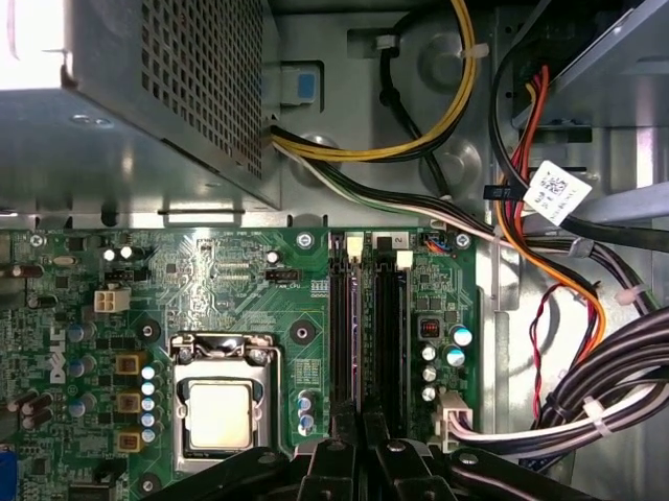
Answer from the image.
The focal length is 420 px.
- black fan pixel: can't see any black fan
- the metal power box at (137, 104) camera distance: 7.2 centimetres
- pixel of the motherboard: (241, 303)
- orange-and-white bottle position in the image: not in view
